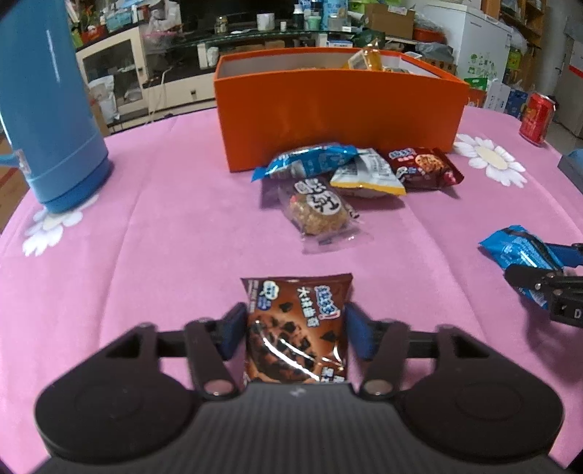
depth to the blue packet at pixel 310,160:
22 cm
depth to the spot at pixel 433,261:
20 cm
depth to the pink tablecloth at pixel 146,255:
20 cm
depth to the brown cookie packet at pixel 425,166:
24 cm
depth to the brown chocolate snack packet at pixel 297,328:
13 cm
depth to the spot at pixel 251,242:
21 cm
